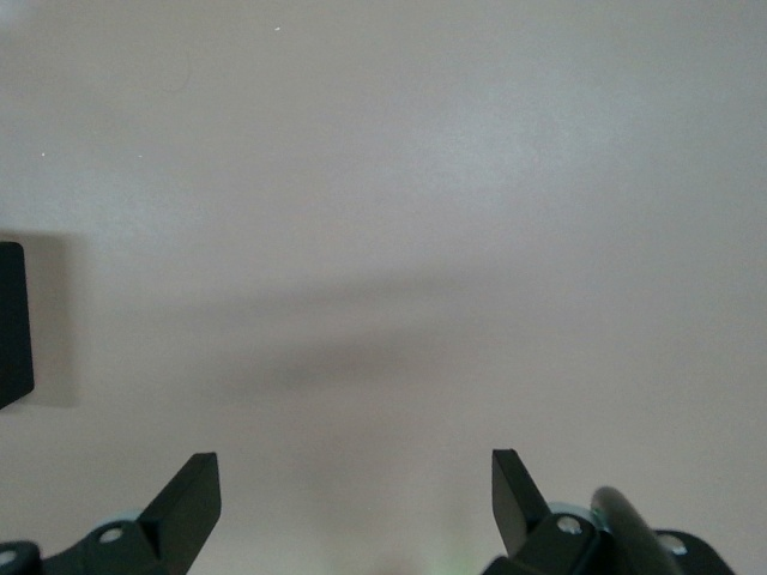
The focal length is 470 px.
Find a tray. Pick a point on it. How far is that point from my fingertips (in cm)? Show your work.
Where the fingertips would meet: at (355, 458), depth ≈ 16.4 cm
Tray: at (11, 325), depth ≈ 62.4 cm
Forward = object depth - fingertip depth = 62.4 - 16.4 = 46.0 cm
Right of the fingertips ≈ -49.9 cm
Down from the fingertips ≈ -1.1 cm
Total distance = √(forward² + right² + down²) = √(46.0² + (-49.9)² + (-1.1)²) = 67.9 cm
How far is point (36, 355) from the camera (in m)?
0.669
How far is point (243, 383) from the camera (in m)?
0.643
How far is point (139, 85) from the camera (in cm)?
58.7
